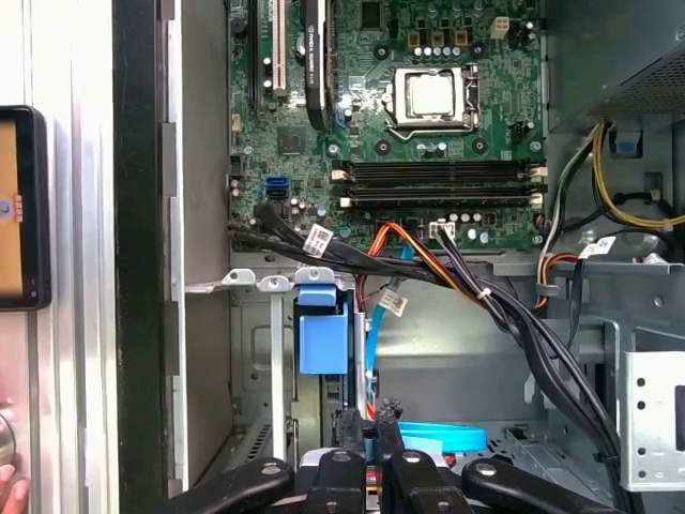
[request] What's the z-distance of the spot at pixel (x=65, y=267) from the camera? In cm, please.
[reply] It's roughly 35.1 cm from the lens.
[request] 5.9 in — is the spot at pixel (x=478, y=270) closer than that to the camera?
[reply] no
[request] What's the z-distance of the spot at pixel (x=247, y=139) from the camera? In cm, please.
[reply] The camera is 32.8 cm from the spot at pixel (x=247, y=139).
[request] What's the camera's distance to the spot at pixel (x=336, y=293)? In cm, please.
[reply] Roughly 19.3 cm from the viewpoint.
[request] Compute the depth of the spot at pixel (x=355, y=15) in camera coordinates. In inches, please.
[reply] The camera is 13.0 in from the spot at pixel (x=355, y=15).
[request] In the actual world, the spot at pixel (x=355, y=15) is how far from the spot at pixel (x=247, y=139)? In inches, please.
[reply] That's roughly 5.1 in.
